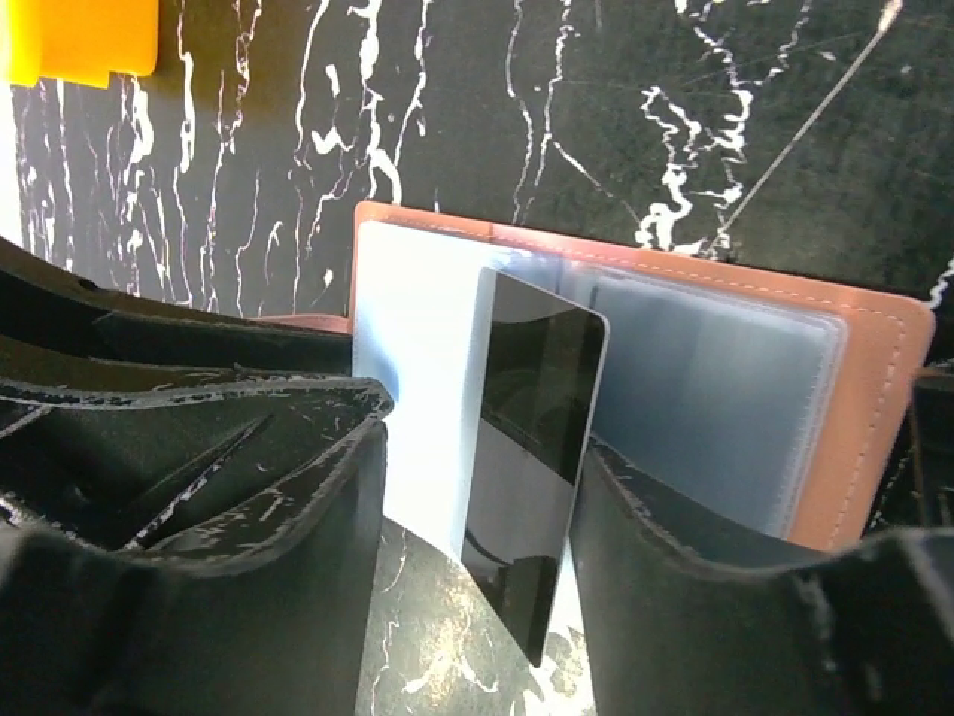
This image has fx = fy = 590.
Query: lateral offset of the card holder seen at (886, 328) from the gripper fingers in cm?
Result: Maybe 7.5 centimetres right.
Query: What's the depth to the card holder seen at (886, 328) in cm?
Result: Around 10.5 centimetres.
